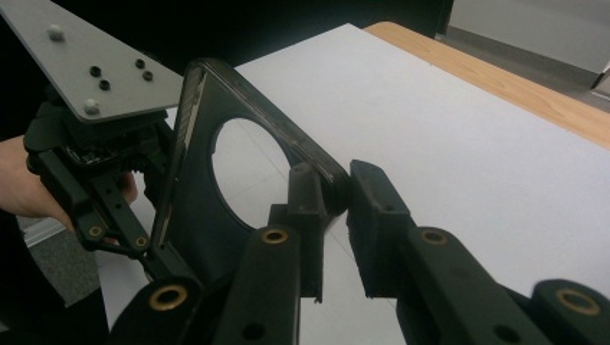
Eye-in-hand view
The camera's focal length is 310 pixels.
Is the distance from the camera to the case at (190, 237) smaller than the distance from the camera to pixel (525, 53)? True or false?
true
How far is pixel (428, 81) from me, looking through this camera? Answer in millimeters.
446 mm
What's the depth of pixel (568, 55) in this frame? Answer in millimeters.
1372 mm
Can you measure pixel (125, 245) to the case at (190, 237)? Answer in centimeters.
4.1 cm
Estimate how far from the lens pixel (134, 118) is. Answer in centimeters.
16.1 cm
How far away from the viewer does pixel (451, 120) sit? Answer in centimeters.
38.8 cm
